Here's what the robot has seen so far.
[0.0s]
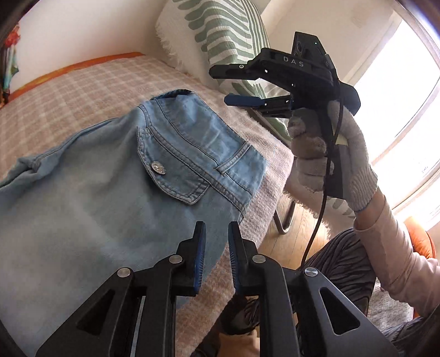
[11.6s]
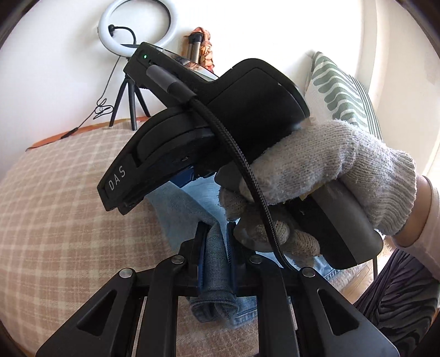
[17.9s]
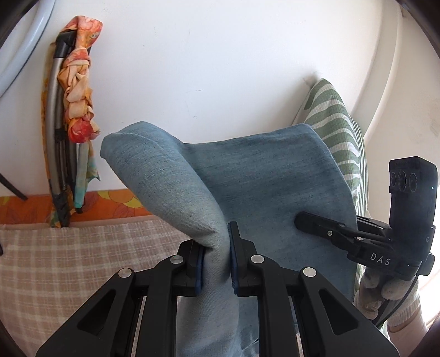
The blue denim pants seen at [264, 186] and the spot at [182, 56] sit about 24 centimetres from each other.
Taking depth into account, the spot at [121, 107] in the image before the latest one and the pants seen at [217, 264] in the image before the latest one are 59 centimetres apart.
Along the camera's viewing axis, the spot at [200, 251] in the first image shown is 8 centimetres out.
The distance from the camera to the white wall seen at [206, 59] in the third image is 25 centimetres.
